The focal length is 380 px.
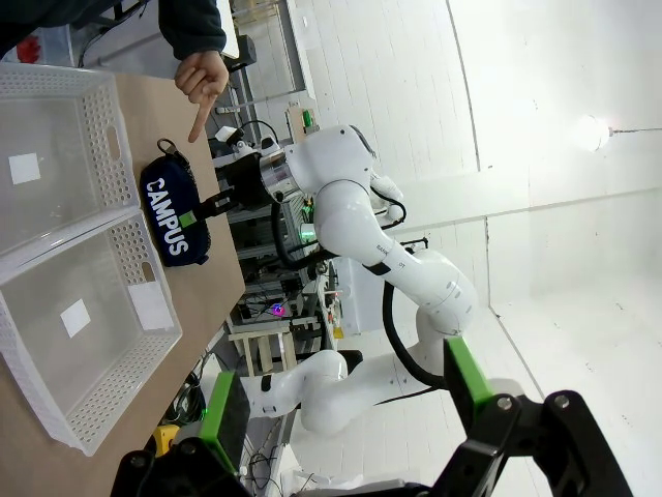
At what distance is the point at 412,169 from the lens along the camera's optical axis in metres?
3.41

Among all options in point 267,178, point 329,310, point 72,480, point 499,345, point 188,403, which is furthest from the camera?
point 499,345

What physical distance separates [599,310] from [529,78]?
2352mm

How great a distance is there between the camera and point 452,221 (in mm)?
3475

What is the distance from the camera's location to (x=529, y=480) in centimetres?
161.1

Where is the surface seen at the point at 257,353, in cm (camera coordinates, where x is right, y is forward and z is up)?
(-41.2, 224.3, -59.8)

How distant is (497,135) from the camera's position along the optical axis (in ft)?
10.46

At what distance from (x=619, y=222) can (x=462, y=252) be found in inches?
75.36

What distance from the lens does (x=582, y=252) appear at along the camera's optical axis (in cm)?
335.6

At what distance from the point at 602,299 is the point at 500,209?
146.3cm

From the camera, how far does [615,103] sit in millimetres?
2848

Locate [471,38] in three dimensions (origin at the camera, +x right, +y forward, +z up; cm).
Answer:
(139.9, 296.0, 206.6)

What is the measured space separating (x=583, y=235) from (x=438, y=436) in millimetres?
2641

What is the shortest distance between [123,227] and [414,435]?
2.46 m

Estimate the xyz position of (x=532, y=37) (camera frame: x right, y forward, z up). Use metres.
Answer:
(2.047, 2.843, 2.148)

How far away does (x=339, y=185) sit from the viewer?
55.6 centimetres

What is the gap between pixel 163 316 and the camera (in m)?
0.56

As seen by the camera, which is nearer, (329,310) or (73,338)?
(73,338)

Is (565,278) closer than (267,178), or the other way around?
(267,178)

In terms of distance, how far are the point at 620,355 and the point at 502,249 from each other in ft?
5.24

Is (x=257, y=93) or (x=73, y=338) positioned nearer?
(x=73, y=338)

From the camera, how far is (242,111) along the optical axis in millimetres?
3493

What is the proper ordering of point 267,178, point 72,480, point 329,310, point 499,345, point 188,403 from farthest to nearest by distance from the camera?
1. point 499,345
2. point 329,310
3. point 188,403
4. point 267,178
5. point 72,480
